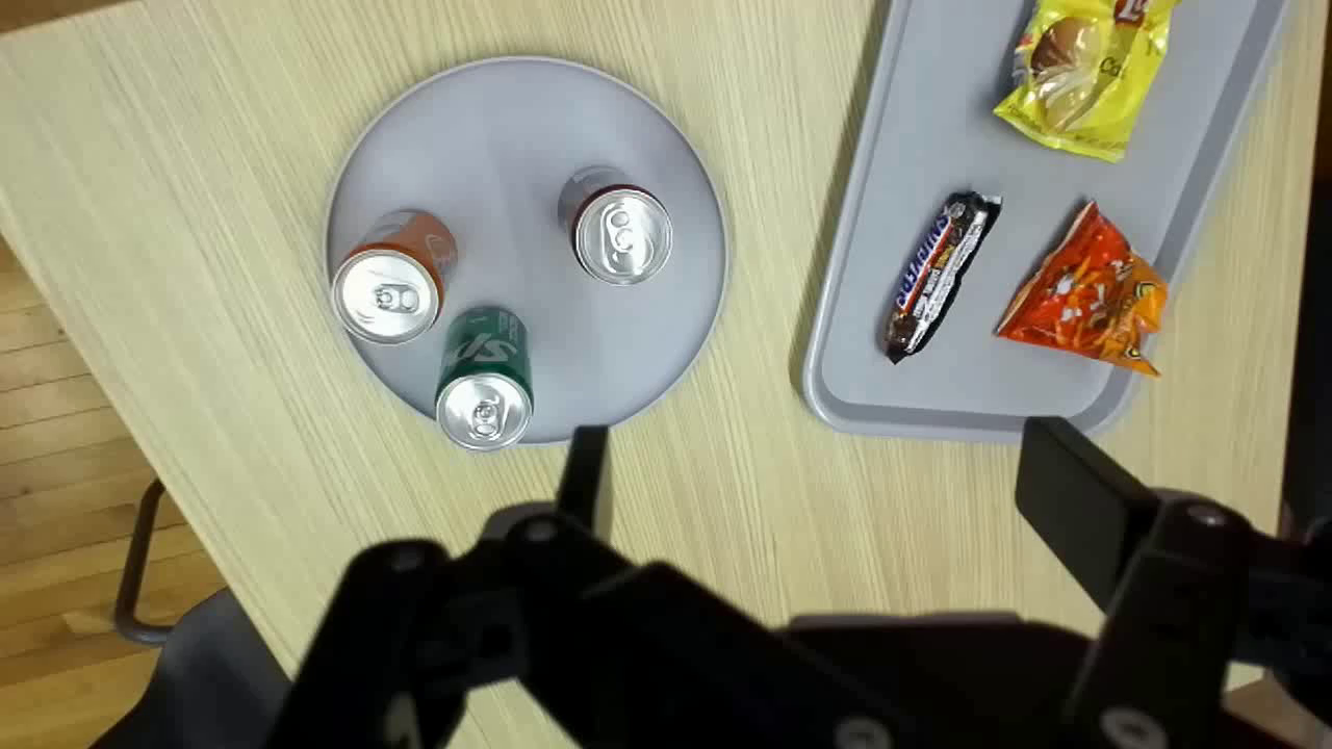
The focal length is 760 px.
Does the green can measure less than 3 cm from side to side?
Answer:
no
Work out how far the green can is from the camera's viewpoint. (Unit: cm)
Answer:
44.8 cm
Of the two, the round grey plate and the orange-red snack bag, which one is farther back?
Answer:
the orange-red snack bag
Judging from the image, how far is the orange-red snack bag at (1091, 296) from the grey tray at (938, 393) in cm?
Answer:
13.3 cm
